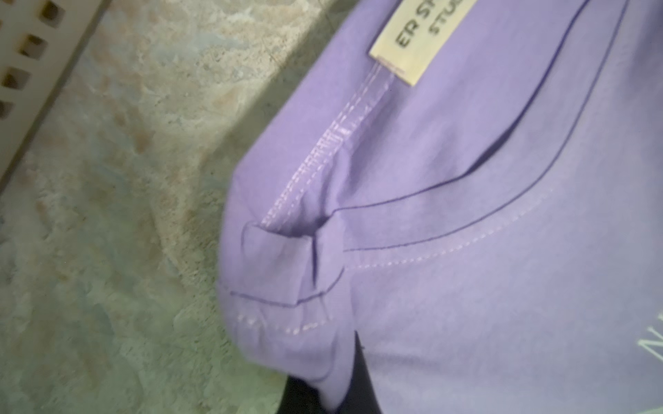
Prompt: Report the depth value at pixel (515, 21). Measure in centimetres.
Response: 7.6

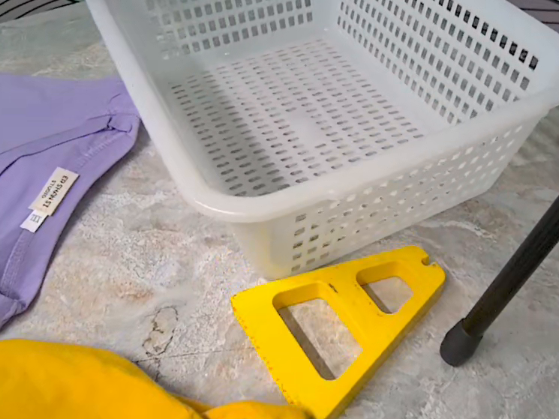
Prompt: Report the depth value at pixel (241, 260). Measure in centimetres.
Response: 33.7

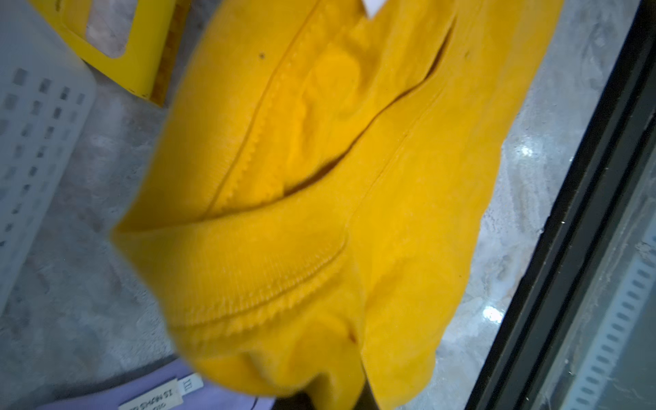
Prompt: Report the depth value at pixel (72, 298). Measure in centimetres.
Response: 16.0

